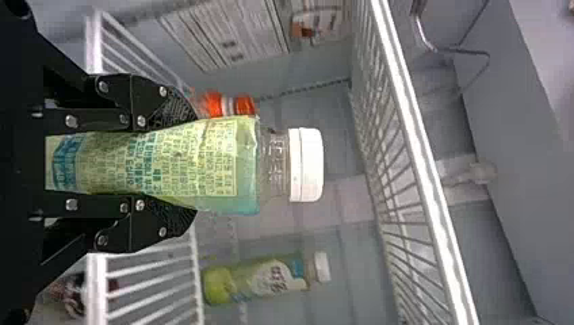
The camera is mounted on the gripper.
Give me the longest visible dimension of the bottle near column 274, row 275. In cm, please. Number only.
17.2

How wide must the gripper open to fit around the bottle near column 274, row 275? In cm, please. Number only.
5.1

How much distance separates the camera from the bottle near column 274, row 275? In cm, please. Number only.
38.8

